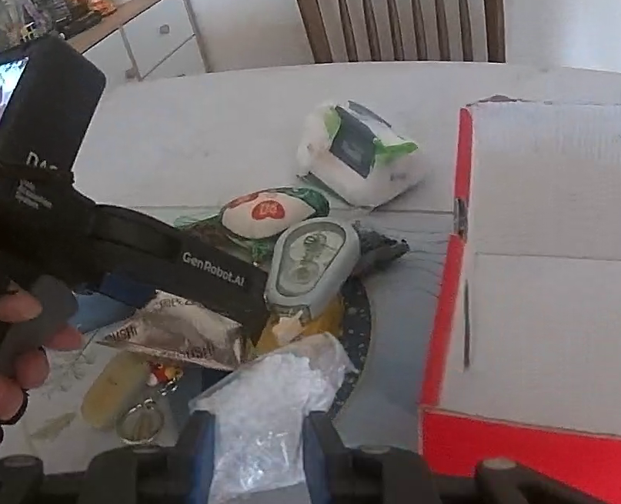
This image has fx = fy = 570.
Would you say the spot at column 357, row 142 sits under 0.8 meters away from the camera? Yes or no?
Yes
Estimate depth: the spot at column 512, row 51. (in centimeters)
Around 123.3 centimeters
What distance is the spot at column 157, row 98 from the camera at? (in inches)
Around 28.8 inches
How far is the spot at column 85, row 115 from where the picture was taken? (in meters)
Around 0.205 meters
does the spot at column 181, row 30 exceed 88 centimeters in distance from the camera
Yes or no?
Yes
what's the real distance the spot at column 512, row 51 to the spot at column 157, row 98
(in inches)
Around 34.9 inches
